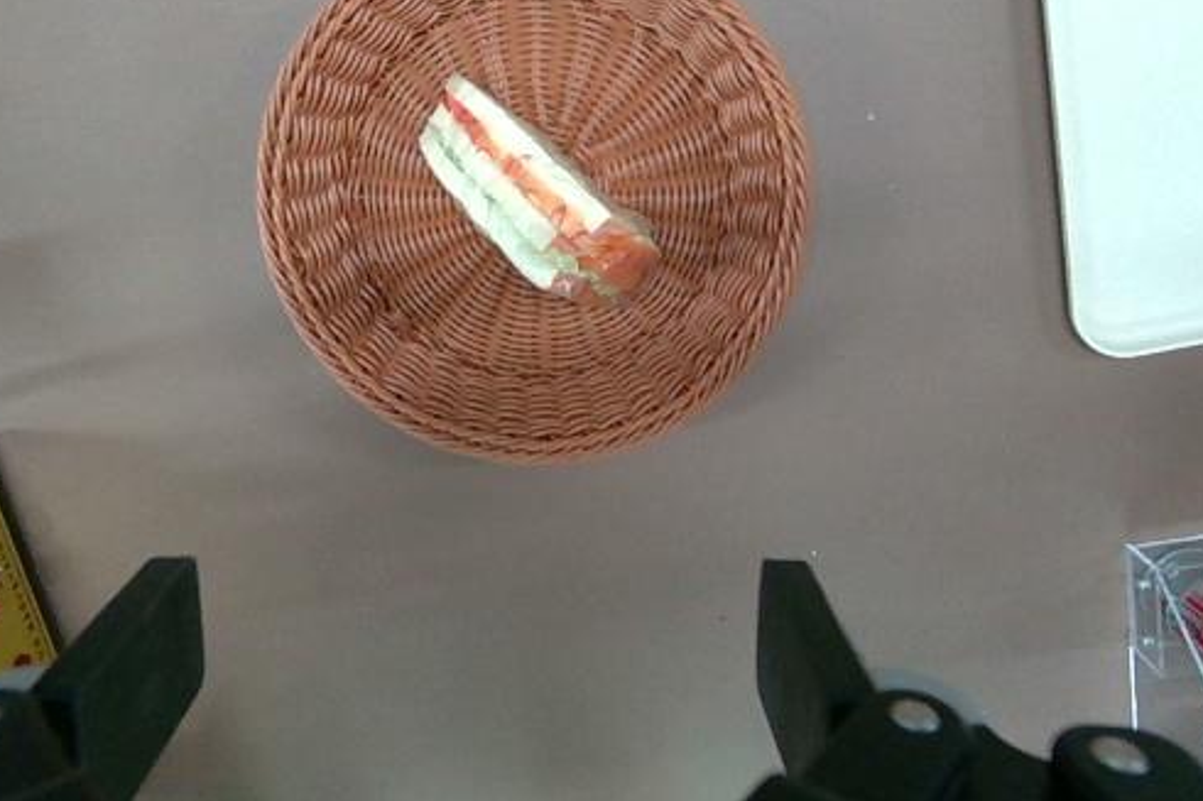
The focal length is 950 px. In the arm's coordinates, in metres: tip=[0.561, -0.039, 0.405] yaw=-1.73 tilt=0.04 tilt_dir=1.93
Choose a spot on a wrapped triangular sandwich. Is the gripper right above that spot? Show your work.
Wrapped triangular sandwich: pixel (532, 189)
Going straight down, the gripper lands at: (547, 275)
Gap right in the picture ≈ -0.008 m
Gap up in the picture ≈ 0.036 m
Picture right, in the arm's axes = (cos(yaw), sin(yaw)) = (cos(-1.73), sin(-1.73)) = (-0.159, -0.987)
Picture up, in the arm's axes = (-sin(yaw), cos(yaw)) = (0.987, -0.159)
Move = gap right · picture right + gap up · picture up = -0.008 · (-0.159, -0.987) + 0.036 · (0.987, -0.159) = (0.037, 0.002) m
Goal = tip + move = (0.561, -0.039) + (0.037, 0.002) = (0.598, -0.037) m
Distance to move = √(0.037² + 0.002²) = 0.037 m
Lined up (within 0.02 m)? 0.037 ≥ 0.02, so no
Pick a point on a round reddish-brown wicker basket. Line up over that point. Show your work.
Round reddish-brown wicker basket: pixel (334, 285)
Going straight down, the gripper lands at: (547, 275)
Gap right in the picture ≈ -0.125 m
Gap up in the picture ≈ -0.025 m
Picture right, in the arm's axes = (cos(yaw), sin(yaw)) = (cos(-1.73), sin(-1.73)) = (-0.159, -0.987)
Picture up, in the arm's axes = (-sin(yaw), cos(yaw)) = (0.987, -0.159)
Move = gap right · picture right + gap up · picture up = -0.125 · (-0.159, -0.987) + (-0.025) · (0.987, -0.159) = (-0.005, 0.127) m
Goal = tip + move = (0.561, -0.039) + (-0.005, 0.127) = (0.556, 0.088) m
Distance to move = √((-0.005)² + 0.127²) = 0.127 m
Lined up to begin with (within 0.02 m)? 0.127 ≥ 0.02, so no
